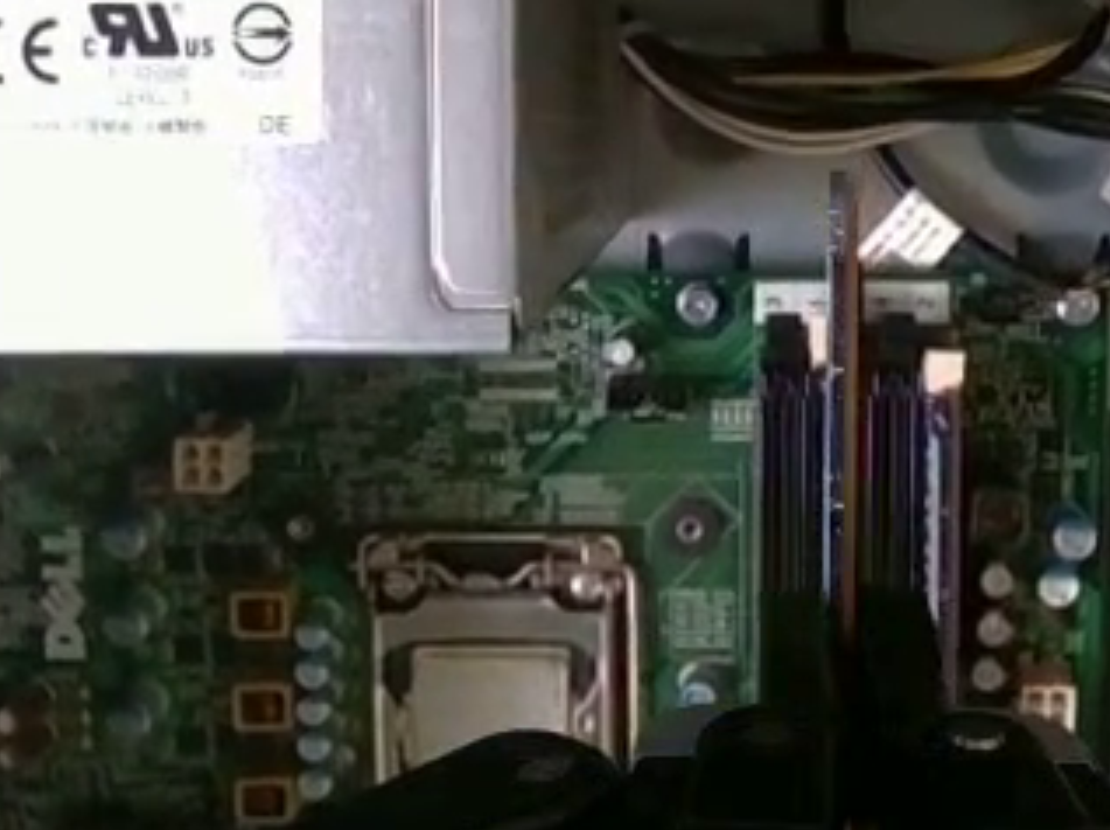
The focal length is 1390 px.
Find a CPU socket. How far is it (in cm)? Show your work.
Pixel: (502, 628)
Opposite edges: (371, 656), (637, 636)
Size in the image = sqrt((637 - 371)^2 + (656 - 636)^2) = 267 px
True size ≈ 5.1 cm
Distance from the camera = focal length * true size / size in the image = 1390 * 5.1 / 267 = 26.6 cm
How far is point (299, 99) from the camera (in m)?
0.118
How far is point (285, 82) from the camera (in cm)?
11.8
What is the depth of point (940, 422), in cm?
24.3
